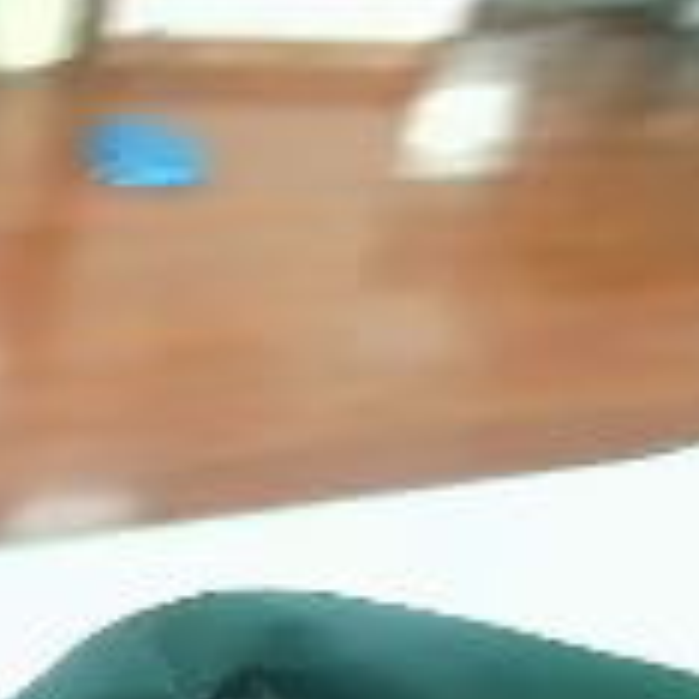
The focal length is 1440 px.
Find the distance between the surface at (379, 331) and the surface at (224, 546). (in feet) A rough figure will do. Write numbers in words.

one foot

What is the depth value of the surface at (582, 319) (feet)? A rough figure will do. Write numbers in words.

four feet

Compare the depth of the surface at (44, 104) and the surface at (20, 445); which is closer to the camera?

the surface at (20, 445)

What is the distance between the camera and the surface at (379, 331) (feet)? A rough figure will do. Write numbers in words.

four feet

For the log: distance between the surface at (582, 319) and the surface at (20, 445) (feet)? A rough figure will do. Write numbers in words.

two feet

